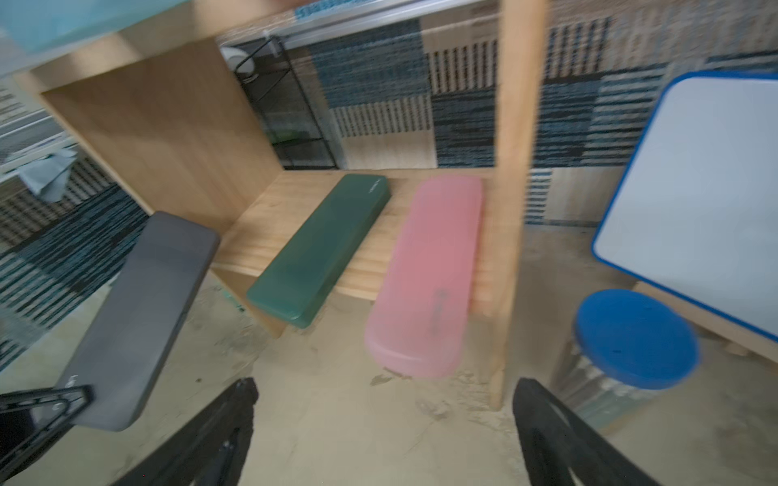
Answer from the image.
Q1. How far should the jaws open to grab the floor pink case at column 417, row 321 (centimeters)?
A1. 7.4cm

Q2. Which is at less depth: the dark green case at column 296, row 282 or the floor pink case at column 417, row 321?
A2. the floor pink case

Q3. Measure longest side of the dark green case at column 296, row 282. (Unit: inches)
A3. 7.7in

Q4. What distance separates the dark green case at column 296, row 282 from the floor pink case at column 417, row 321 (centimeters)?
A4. 12.9cm

